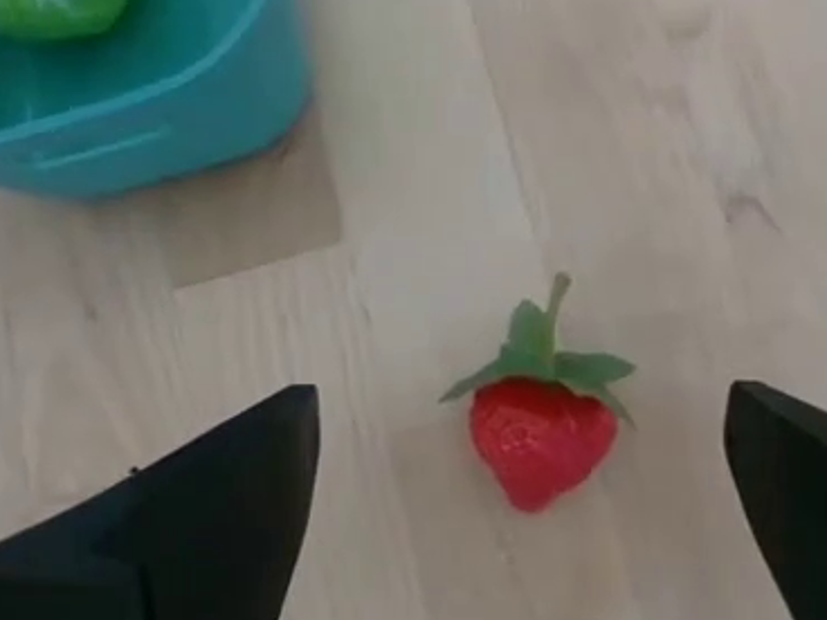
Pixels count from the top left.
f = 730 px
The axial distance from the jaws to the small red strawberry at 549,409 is 3.1 centimeters.
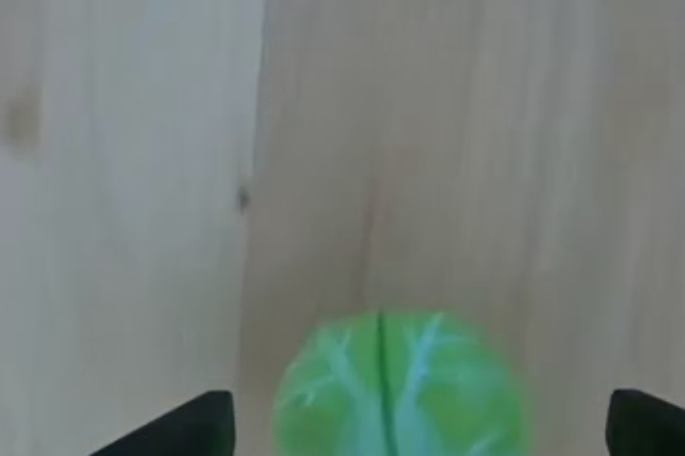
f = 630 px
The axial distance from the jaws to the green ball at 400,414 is 0.8 centimeters.
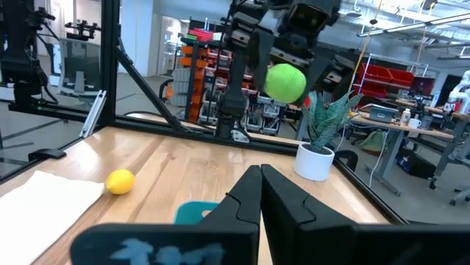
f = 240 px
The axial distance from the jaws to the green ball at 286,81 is 18.9 centimeters.
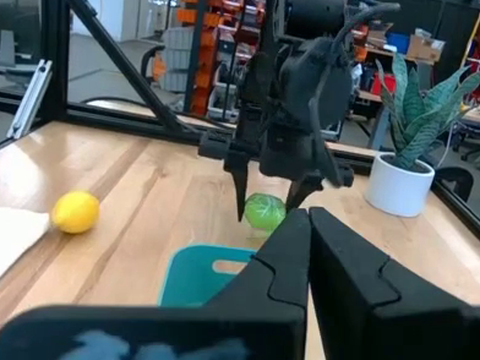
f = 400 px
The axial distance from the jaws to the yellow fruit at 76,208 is 23.9 centimeters.
